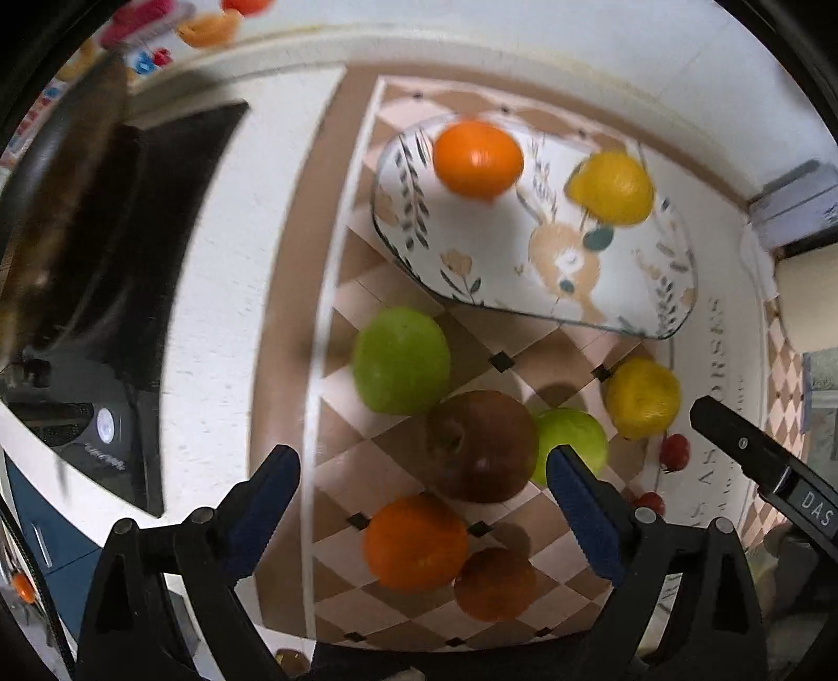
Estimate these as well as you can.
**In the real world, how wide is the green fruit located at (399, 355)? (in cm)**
5.2 centimetres

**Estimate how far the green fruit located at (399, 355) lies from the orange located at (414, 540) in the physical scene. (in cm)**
10.3 centimetres

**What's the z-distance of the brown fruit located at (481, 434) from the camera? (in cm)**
15.1 centimetres

